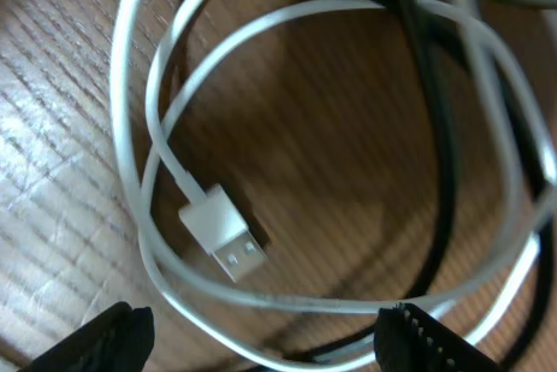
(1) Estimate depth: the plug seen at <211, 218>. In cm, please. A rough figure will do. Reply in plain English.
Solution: The distance between the lens and the plug seen at <211, 218> is 11 centimetres.
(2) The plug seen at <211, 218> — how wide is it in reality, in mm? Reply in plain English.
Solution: The physical width of the plug seen at <211, 218> comes out to 14 millimetres.
